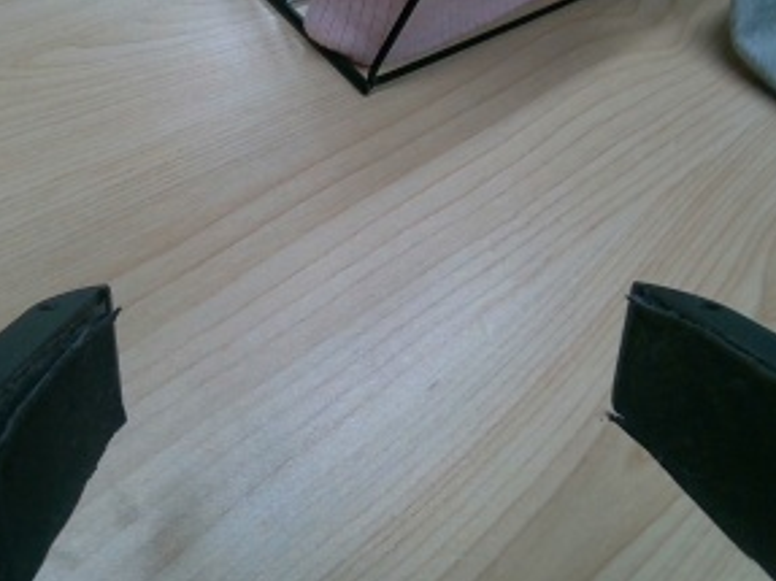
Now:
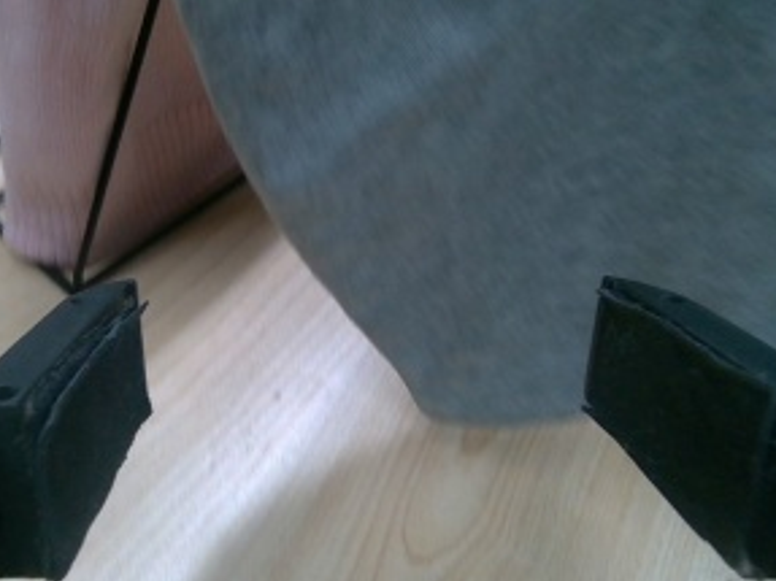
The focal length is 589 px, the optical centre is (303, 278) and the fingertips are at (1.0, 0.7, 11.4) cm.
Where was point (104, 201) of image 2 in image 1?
out of view
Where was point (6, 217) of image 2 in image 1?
[311, 3]
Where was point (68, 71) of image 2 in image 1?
out of view
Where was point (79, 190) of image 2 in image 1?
out of view
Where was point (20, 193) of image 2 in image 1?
out of view
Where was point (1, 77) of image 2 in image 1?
out of view
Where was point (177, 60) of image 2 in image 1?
out of view
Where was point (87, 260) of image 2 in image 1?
[387, 58]
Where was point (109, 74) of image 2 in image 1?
out of view
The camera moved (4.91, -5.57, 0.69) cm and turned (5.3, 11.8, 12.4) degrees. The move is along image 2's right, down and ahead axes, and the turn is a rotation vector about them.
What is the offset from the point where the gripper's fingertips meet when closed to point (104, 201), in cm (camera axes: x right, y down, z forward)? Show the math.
Match in image 1: out of view, so can't triangulate
Depth ~ 21.2 cm
Right of the camera = (x - centre x) * depth / focal length = (104 - 303) * 21.2 / 589 = -7.2 cm
Down from the camera = (y - centre y) * depth / focal length = (201 - 278) * 21.2 / 589 = -2.8 cm
Offset = (right, down, depth) - fingertips = (-7.2, -2.8, 21.2) - (1.0, 0.7, 11.4) = (-8.2, -3.5, 9.8) cm
Would the fingertips close on that exact spot? no
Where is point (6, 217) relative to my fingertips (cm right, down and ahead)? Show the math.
Match in image 1: (311, 3)
Lens distortion: small
With the camera's turn undone = (311, 3) rotated by (-5.3, -11.8, -12.4) degrees = (138, 78)
Disparity in y = 78 - 217 = -139 px
Pixels from centre = 78 - 278 = -200 px
Depth = (focal length * move down - pixels from centre * move ahead) / disparity = (589 * (-5.57) - (-200) * 0.69) / (-139) = (-3280.73 - (-138)) / (-139) = -3142.73 / (-139) = 22.6 cm
Right of the camera = (x - centre x) * depth / focal length = (6 - 303) * 22.6 / 589 = -11.4 cm
Down from the camera = (y - centre y) * depth / focal length = (217 - 278) * 22.6 / 589 = -2.3 cm
Offset = (right, down, depth) - fingertips = (-11.4, -2.3, 22.6) - (1.0, 0.7, 11.4) = (-12.4, -3.0, 11.2) cm
Would the fingertips close on that exact spot? no
